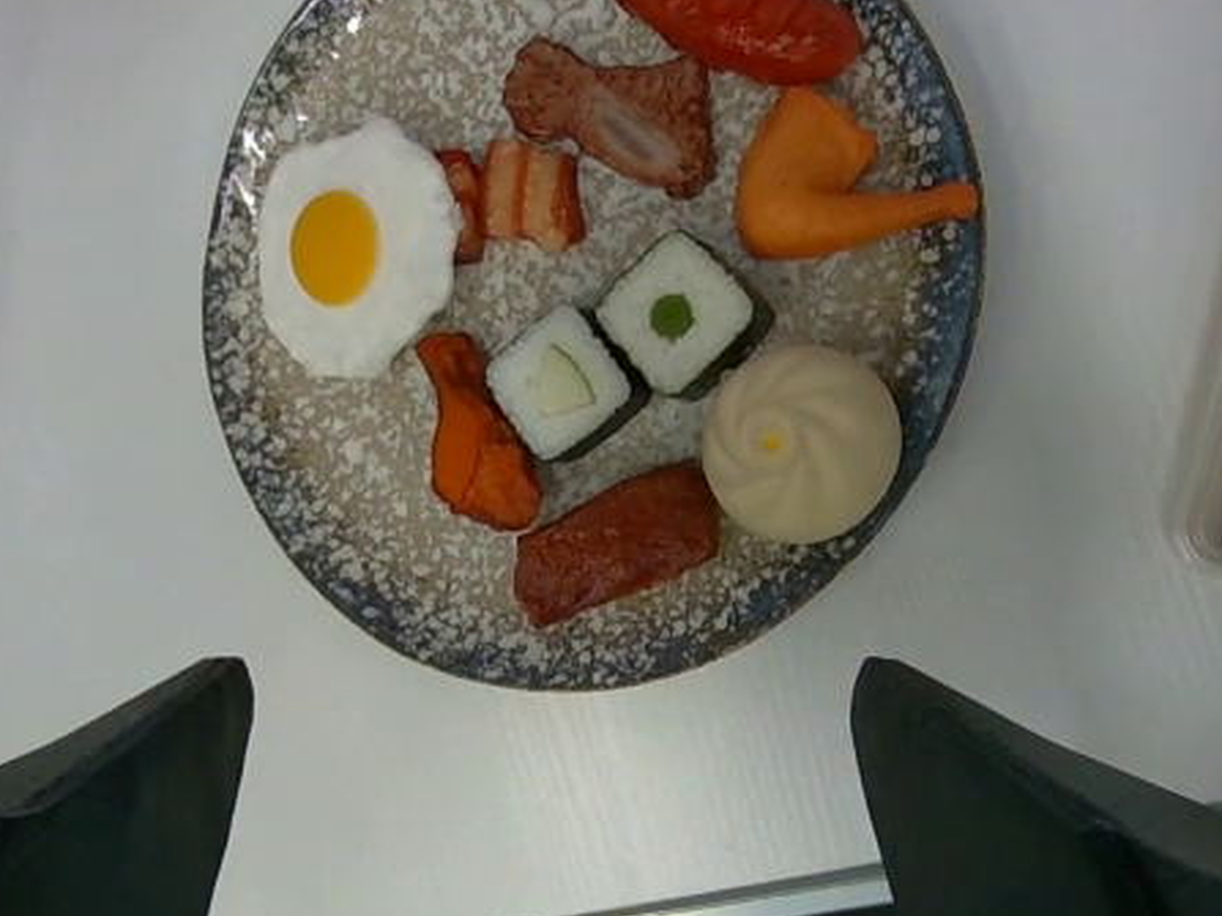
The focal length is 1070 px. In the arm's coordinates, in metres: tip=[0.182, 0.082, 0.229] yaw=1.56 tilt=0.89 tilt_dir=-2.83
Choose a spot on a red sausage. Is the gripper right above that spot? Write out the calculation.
Red sausage: at (747, 23)
Where the gripper would land: (788, 584)
Offset right in the image ≈ -0.008 m
Offset up in the image ≈ 0.167 m
Image right, in the arm's axes = (cos(yaw), sin(yaw)) = (cos(1.56), sin(1.56)) = (0.011, 1.000)
Image up, in the arm's axes = (-sin(yaw), cos(yaw)) = (-1.000, 0.011)
Move = offset right * image right + offset up * image up = -0.008 * (0.011, 1.000) + 0.167 * (-1.000, 0.011) = (-0.167, -0.006) m
New position = tip + move = (0.182, 0.082) + (-0.167, -0.006) = (0.015, 0.076) m
Distance to move = sqrt((-0.167)^2 + (-0.006)^2) = 0.167 m
Lined up (within 0.02 m)? 0.167 >= 0.02, so no
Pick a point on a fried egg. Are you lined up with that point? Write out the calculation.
Fried egg: at (359, 220)
Where the gripper would land: (788, 584)
Offset right in the image ≈ -0.142 m
Offset up in the image ≈ 0.124 m
Image right, in the arm's axes = (cos(yaw), sin(yaw)) = (cos(1.56), sin(1.56)) = (0.011, 1.000)
Image up, in the arm's axes = (-sin(yaw), cos(yaw)) = (-1.000, 0.011)
Move = offset right * image right + offset up * image up = -0.142 * (0.011, 1.000) + 0.124 * (-1.000, 0.011) = (-0.126, -0.141) m
New position = tip + move = (0.182, 0.082) + (-0.126, -0.141) = (0.056, -0.059) m
Distance to move = sqrt((-0.126)^2 + (-0.141)^2) = 0.189 m
Lined up (within 0.02 m)? 0.189 >= 0.02, so no
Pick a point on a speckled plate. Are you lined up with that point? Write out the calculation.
Speckled plate: at (414, 31)
Where the gripper would land: (788, 584)
Offset right in the image ≈ -0.131 m
Offset up in the image ≈ 0.195 m
Image right, in the arm's axes = (cos(yaw), sin(yaw)) = (cos(1.56), sin(1.56)) = (0.011, 1.000)
Image up, in the arm's axes = (-sin(yaw), cos(yaw)) = (-1.000, 0.011)
Move = offset right * image right + offset up * image up = -0.131 * (0.011, 1.000) + 0.195 * (-1.000, 0.011) = (-0.196, -0.129) m
New position = tip + move = (0.182, 0.082) + (-0.196, -0.129) = (-0.014, -0.047) m
Distance to move = sqrt((-0.196)^2 + (-0.129)^2) = 0.235 m
Lined up (within 0.02 m)? 0.235 >= 0.02, so no
